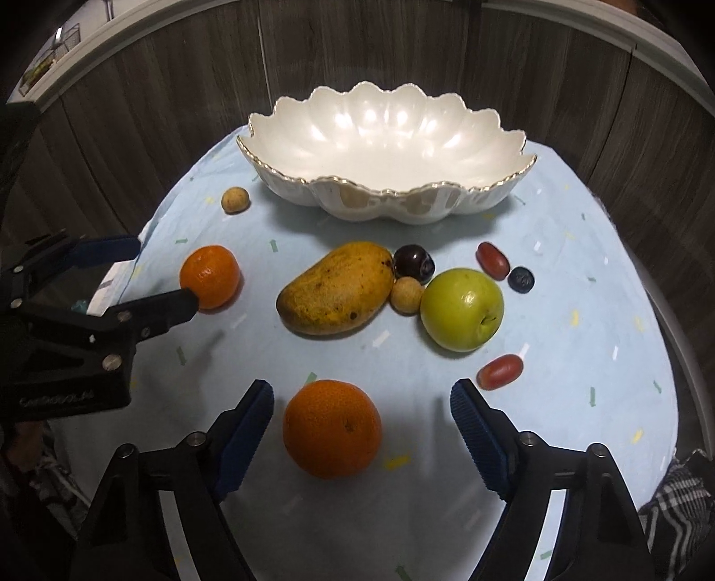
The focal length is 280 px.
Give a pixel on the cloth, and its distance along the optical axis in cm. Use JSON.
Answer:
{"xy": [581, 277], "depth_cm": 18.8}

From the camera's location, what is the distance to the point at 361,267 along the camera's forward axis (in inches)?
6.07

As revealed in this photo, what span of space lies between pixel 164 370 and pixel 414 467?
6.74 inches

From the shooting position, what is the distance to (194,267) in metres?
0.156

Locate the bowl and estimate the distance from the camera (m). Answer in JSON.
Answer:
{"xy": [389, 148], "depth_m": 0.291}

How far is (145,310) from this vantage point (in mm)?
93

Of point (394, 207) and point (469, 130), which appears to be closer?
point (394, 207)

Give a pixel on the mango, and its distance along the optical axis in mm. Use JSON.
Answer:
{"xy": [338, 288], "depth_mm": 149}

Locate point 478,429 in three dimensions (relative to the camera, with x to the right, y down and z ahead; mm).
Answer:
(41, 42, 83)

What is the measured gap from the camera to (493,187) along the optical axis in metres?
0.156

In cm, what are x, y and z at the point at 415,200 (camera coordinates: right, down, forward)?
(3.3, -6.5, 15.5)

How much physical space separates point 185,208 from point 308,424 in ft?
0.885

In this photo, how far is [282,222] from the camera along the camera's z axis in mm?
226

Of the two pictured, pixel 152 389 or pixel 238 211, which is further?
pixel 238 211

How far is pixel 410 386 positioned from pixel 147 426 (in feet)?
0.576

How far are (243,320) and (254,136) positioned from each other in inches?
7.08

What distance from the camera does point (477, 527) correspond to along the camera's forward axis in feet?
0.333

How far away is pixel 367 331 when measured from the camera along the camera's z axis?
169 mm

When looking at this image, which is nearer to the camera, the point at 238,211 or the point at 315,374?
the point at 315,374

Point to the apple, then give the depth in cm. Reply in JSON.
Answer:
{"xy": [461, 309], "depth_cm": 13.3}

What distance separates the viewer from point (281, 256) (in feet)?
0.670
